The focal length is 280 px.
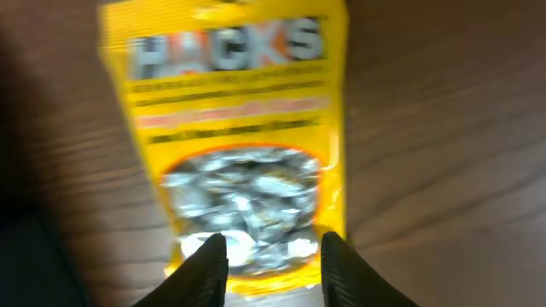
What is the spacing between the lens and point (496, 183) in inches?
6.11

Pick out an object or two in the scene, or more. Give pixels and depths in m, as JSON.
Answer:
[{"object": "bag", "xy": [239, 128], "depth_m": 0.126}]

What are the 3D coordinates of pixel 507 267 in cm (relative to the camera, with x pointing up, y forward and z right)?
(-7.2, 17.0, 14.7)

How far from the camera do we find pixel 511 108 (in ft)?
0.470

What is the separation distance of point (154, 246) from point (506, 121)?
0.215 meters

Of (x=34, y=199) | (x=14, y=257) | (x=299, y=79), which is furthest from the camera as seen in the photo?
(x=34, y=199)

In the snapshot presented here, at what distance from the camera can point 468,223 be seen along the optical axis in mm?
163

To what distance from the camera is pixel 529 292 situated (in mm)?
175

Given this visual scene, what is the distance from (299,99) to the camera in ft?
0.414

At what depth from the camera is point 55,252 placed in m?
0.173

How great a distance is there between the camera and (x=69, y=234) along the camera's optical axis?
17.6 cm

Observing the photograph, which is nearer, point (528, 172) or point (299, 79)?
point (299, 79)

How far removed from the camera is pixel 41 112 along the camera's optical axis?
0.153m

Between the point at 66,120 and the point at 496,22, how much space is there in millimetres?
229

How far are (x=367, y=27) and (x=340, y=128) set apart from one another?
0.051 m

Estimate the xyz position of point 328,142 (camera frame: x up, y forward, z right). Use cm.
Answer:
(0.5, 13.3, 2.8)

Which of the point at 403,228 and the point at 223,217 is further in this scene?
the point at 403,228

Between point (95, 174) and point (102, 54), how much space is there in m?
0.069
